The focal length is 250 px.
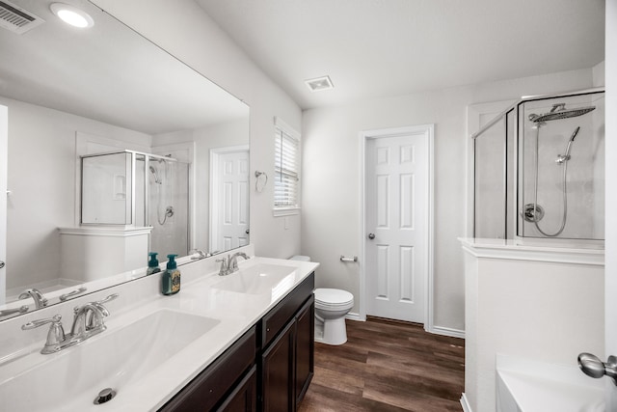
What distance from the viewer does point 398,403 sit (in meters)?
1.63

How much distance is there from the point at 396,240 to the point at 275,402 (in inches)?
82.2

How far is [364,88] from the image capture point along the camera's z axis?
2.55 m

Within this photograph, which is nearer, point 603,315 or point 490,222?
point 603,315

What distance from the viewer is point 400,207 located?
2.81 metres

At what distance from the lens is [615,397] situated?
1.99 feet

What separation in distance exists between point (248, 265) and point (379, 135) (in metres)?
2.02

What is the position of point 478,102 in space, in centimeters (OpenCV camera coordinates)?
(169, -102, 244)

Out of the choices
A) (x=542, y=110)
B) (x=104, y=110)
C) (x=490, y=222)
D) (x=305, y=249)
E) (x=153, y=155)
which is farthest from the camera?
(x=305, y=249)

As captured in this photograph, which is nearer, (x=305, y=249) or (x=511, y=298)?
(x=511, y=298)

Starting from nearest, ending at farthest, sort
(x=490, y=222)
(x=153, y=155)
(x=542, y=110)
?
(x=153, y=155)
(x=542, y=110)
(x=490, y=222)

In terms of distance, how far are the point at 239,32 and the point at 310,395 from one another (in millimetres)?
2579

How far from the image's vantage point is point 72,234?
0.93 meters

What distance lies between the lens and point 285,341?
4.32 feet

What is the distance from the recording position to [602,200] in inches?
58.3

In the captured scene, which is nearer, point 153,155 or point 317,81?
point 153,155

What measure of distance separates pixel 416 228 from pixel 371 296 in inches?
38.0

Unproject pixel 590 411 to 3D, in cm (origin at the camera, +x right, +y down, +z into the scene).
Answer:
(122, 89, 106)

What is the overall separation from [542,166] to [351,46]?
5.08 feet

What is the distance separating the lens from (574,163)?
5.27ft

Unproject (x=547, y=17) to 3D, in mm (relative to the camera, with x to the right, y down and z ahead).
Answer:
(1551, -1222, 1601)

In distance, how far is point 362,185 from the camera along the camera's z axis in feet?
9.21

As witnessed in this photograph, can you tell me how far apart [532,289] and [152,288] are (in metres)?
1.98
